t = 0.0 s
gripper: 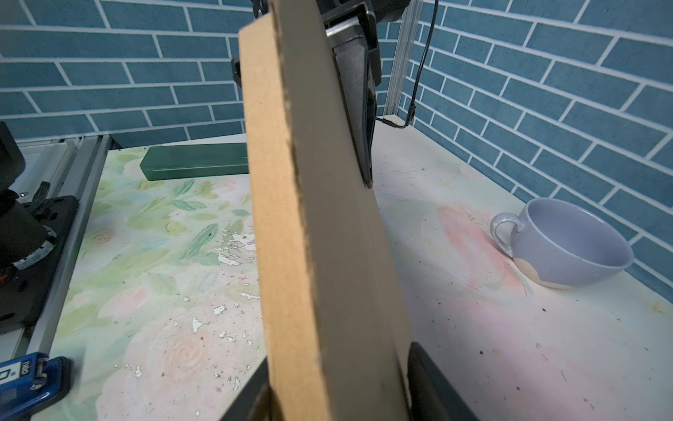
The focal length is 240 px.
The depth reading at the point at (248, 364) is 23cm.
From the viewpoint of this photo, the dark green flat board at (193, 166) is 42cm away.
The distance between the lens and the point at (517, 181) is 51cm.
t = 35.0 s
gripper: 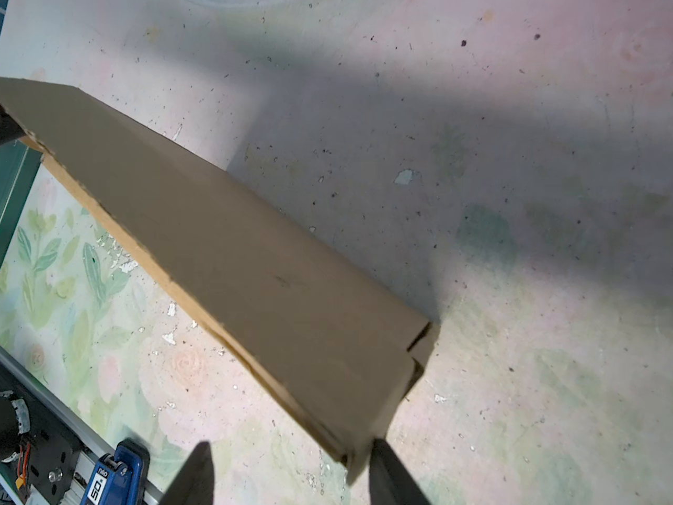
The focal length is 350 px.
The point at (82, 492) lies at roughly 32cm from the camera.
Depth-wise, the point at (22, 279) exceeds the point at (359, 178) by 11cm.
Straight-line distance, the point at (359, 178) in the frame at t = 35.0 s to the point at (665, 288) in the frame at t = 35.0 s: 18cm.
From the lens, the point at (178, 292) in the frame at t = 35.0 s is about 9cm away.
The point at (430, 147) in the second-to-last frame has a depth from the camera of 61cm.
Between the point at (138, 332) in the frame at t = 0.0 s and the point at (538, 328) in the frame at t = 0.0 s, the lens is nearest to the point at (138, 332) in the frame at t = 0.0 s.
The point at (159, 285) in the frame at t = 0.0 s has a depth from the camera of 28cm.
